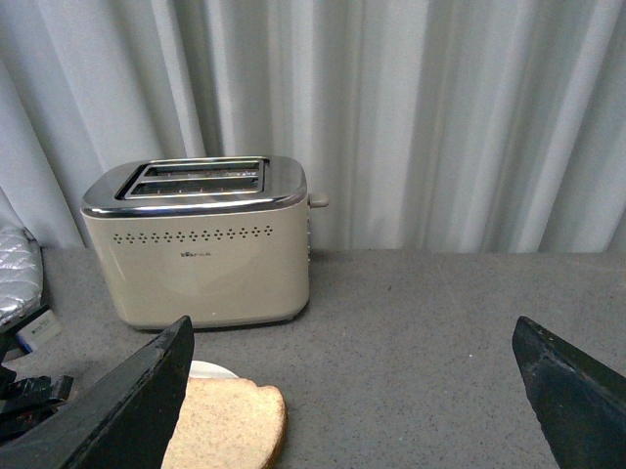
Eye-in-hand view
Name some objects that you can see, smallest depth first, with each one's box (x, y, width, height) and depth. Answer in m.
1. bread slice: [161, 378, 126, 91], 0.359 m
2. beige toaster: [81, 156, 247, 172], 0.424 m
3. white plate: [189, 361, 49, 17], 0.427 m

